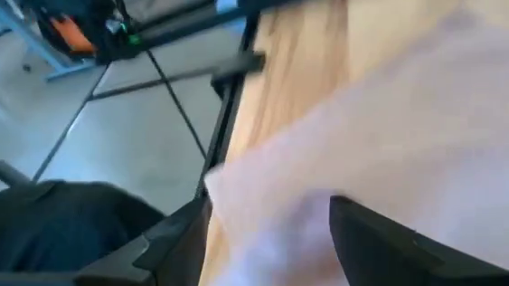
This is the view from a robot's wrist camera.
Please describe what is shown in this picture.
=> The blurry picture shows a pale cloth on a wooden surface beneath two dark gripper jaws, with a grey tiled floor and a dark, rounded shape visible to the left.
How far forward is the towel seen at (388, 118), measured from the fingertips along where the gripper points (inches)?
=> 4 inches.
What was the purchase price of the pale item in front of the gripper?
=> The purchase price cannot be determined from the photograph.
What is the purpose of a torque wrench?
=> A torque wrench is used to tighten fasteners to a specified torque.
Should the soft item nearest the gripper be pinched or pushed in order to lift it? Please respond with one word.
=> Pinched
